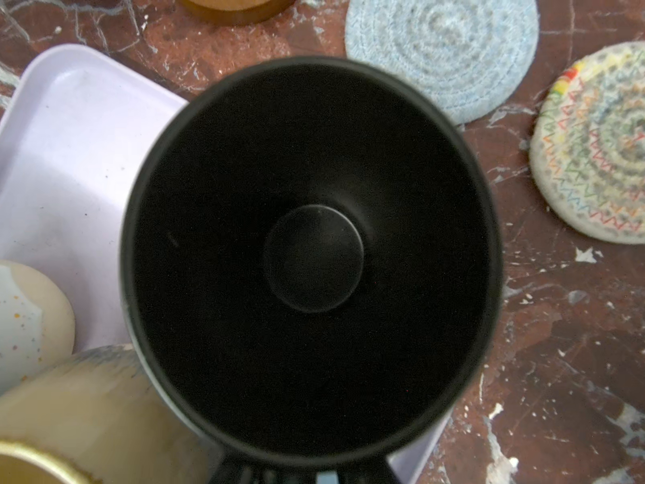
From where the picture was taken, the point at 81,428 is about eighty-one millimetres away.
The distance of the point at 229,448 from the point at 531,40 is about two hundred thirty-three millimetres.
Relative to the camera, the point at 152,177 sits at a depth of sixty-two millimetres.
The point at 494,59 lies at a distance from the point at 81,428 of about two hundred fifty millimetres.
